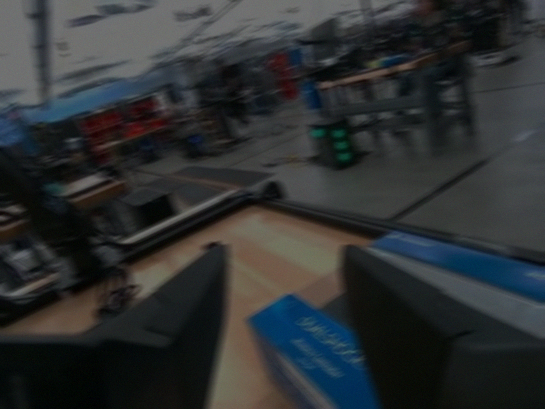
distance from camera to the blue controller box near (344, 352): 25.4 cm
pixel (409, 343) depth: 6.9 cm
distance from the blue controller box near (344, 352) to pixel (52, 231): 59.3 cm
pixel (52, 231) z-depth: 63.5 cm
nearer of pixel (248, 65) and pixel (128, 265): pixel (128, 265)
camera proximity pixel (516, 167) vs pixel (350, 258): pixel (350, 258)
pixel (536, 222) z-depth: 194.3 cm
